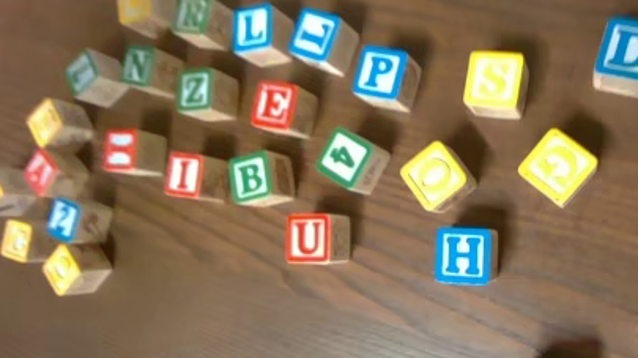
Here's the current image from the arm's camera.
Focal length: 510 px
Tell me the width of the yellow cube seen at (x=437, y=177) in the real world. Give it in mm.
approximately 32 millimeters

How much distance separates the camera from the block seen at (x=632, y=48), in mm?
approximately 260 millimeters

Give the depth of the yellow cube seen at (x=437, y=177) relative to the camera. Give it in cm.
approximately 29.1 centimeters

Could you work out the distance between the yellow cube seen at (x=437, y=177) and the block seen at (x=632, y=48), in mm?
approximately 121 millimeters

